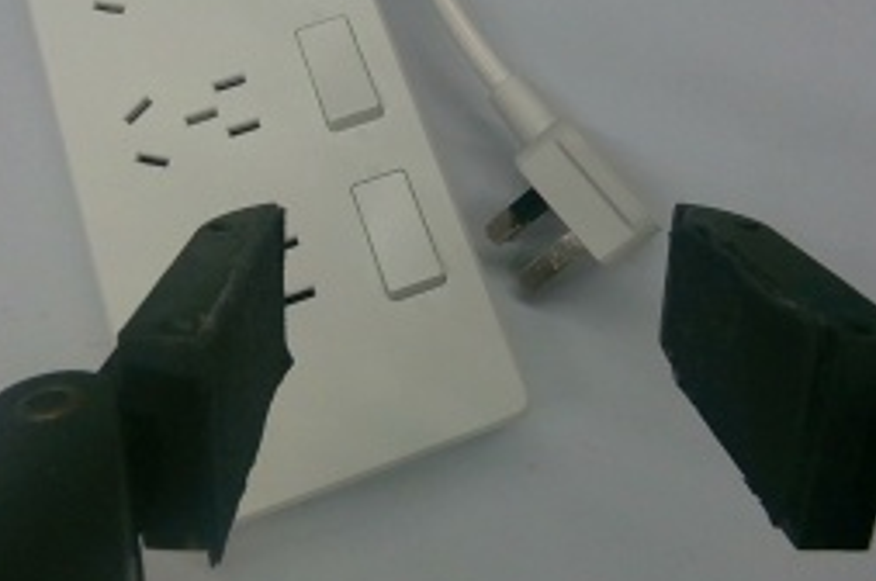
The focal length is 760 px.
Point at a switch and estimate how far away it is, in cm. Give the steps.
Pixel: (406, 257)
Edge pixels: (379, 176), (418, 291)
Size in the image = √((418 − 379)² + (291 − 176)²) = 121 px
Physical size ≈ 2.9 cm
Distance = focal length × physical size / size in the image = 760 × 2.9 / 121 = 18.2 cm
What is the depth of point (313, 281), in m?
0.174
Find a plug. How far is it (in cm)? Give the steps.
Pixel: (579, 188)
Edge pixels: (517, 164), (597, 260)
Size in the image = √((597 − 517)² + (260 − 164)²) = 125 px
Physical size ≈ 2.8 cm
Distance = focal length × physical size / size in the image = 760 × 2.8 / 125 = 17.0 cm
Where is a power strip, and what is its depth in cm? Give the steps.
Pixel: (233, 102)
Edge pixels: (74, 176), (391, 56)
Size in the image = √((391 − 74)² + (176 − 56)²) = 339 px
Physical size ≈ 8.3 cm
Distance = focal length × physical size / size in the image = 760 × 8.3 / 339 = 18.6 cm
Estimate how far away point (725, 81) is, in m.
0.215
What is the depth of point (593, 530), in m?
0.183
